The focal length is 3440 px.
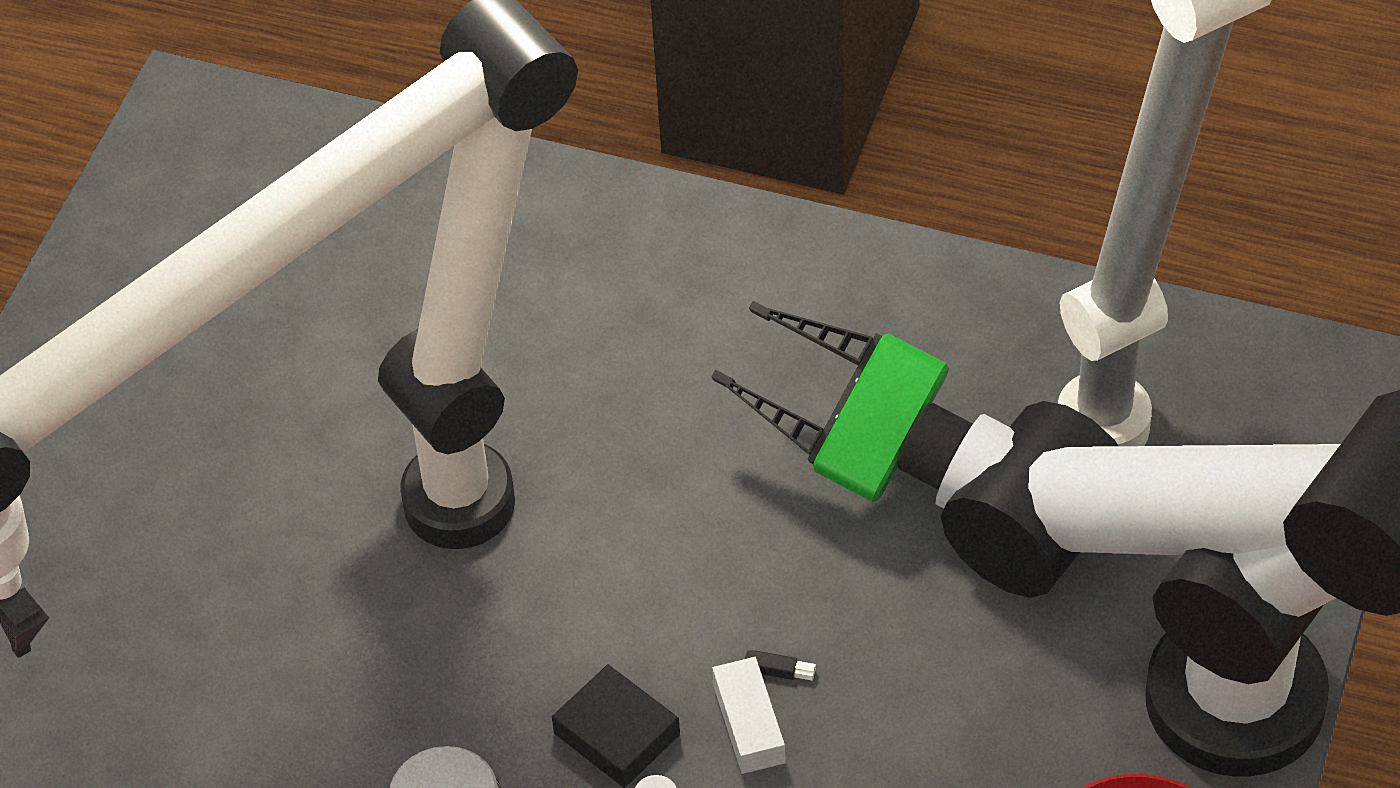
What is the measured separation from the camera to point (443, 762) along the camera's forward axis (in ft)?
8.382

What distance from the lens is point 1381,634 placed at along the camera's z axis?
11.651ft

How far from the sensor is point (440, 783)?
100.16 inches

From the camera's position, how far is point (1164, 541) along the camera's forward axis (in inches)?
101.57

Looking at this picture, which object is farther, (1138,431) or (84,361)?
(1138,431)

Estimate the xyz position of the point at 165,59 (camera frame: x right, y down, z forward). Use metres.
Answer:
(-0.495, -0.310, 3.184)

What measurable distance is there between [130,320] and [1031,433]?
0.743 meters

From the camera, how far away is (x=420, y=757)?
2.558 metres

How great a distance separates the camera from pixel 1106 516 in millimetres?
2620

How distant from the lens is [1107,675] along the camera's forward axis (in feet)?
8.989

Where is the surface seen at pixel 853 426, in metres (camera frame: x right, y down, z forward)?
(0.124, 0.026, 2.777)

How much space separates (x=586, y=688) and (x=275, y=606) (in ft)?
0.916

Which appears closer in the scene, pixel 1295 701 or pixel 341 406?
pixel 1295 701

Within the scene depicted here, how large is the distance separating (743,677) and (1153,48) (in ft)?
5.127

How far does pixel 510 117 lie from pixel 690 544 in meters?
0.485

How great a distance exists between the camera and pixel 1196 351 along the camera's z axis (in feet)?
9.623

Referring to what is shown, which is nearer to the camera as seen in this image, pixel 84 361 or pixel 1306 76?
pixel 84 361
